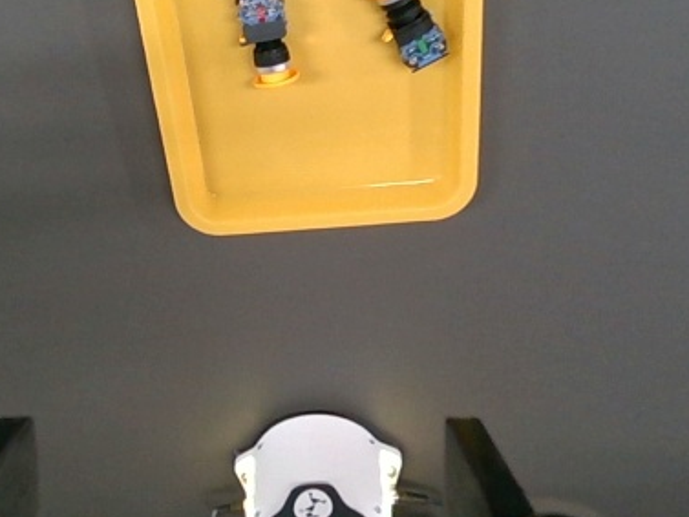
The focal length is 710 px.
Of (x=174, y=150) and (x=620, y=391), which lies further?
(x=620, y=391)

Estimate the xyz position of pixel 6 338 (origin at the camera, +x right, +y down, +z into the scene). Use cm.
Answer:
(-35.9, 8.6, 72.8)

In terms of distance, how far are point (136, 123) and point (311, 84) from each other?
15.9 cm

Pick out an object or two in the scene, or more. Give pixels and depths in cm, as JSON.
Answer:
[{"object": "yellow tray", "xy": [306, 174], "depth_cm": 63.9}]

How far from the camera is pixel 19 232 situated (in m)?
0.658

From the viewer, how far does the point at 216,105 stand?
1.955ft

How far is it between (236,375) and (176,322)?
3.65 inches

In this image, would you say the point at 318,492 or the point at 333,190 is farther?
the point at 318,492

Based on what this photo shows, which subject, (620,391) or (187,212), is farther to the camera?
(620,391)

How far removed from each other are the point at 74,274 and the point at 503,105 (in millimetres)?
438

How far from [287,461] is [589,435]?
34.1 cm

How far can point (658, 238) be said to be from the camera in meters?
0.697

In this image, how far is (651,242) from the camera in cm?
69.9

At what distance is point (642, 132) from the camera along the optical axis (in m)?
0.635

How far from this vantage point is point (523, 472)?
867 millimetres

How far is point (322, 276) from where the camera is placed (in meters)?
0.703

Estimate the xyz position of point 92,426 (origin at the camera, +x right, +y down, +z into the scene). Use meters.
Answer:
(-0.288, 0.192, 0.801)

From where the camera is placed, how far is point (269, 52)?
545mm
